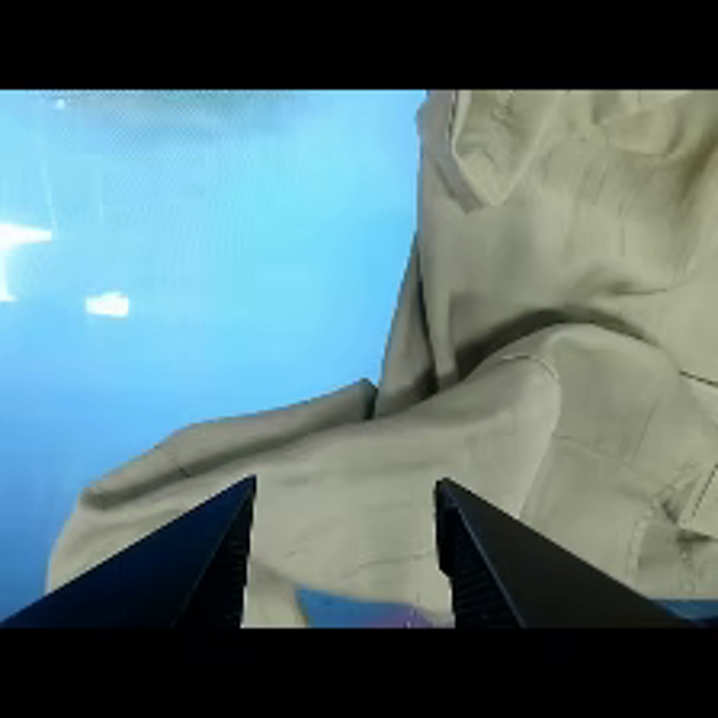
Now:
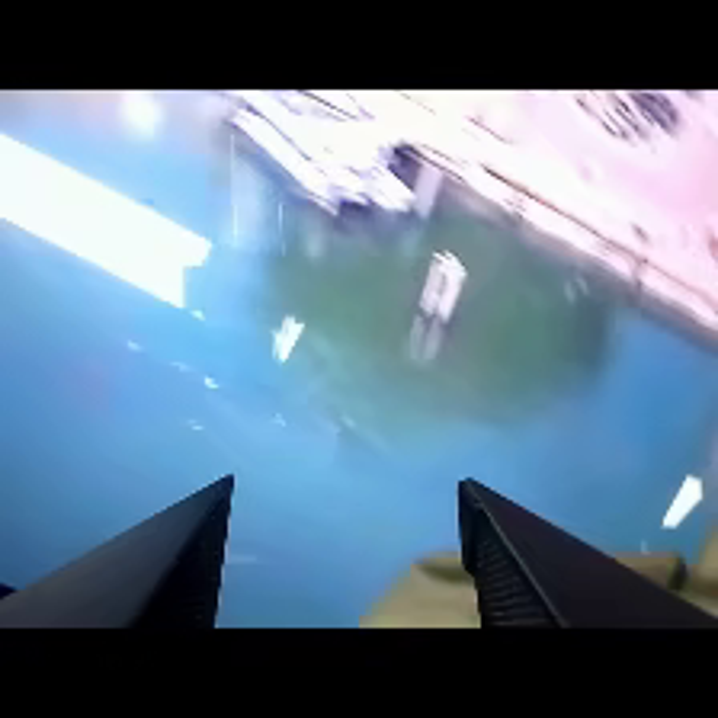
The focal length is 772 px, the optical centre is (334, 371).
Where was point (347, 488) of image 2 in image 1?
out of view
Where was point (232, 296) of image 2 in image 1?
out of view
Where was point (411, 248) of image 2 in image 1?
out of view
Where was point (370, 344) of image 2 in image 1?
out of view
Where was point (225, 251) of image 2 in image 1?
out of view
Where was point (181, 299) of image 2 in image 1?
out of view
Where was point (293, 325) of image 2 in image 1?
out of view
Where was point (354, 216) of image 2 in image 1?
out of view
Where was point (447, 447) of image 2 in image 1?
[87, 370]
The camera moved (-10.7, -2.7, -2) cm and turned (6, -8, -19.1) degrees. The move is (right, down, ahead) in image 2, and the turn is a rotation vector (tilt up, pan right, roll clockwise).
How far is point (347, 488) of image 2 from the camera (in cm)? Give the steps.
In image 1: out of view, so can't triangulate
Depth: about 34.6 cm
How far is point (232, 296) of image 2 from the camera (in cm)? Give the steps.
In image 1: out of view, so can't triangulate
Depth: about 31.9 cm
